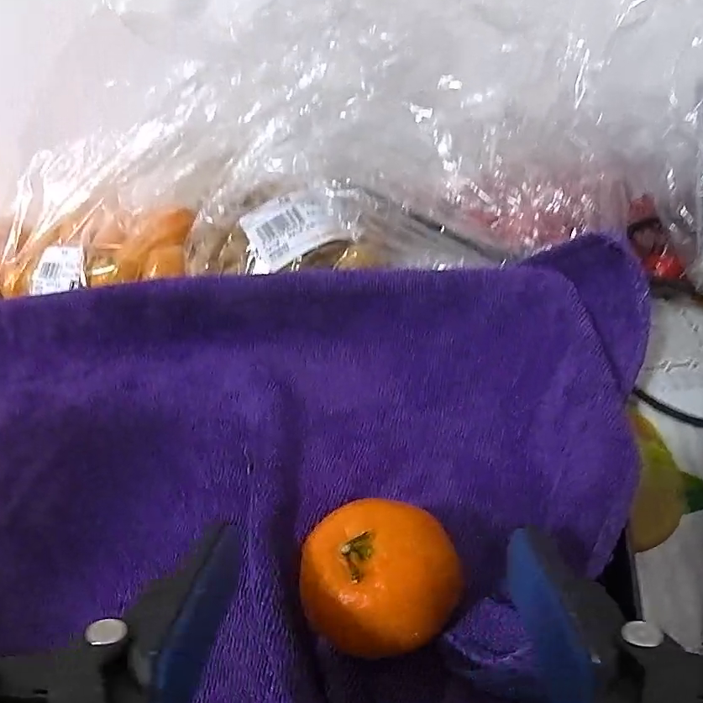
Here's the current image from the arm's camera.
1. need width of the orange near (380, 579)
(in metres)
Just about 0.041m.
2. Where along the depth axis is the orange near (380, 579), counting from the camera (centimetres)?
Depth: 11.6cm.
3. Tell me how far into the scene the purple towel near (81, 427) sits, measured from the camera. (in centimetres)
Approximately 20.9cm.
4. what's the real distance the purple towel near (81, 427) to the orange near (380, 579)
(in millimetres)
Looks like 166mm.
